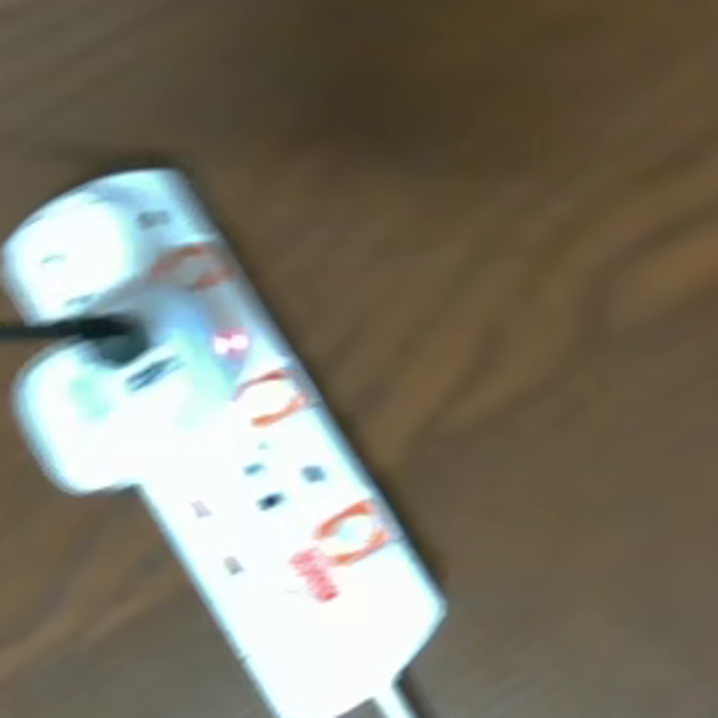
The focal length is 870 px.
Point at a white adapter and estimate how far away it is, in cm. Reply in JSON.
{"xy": [192, 424], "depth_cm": 27.3}
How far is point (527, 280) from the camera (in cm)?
30.6
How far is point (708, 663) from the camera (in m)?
0.283
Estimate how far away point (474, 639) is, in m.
0.298
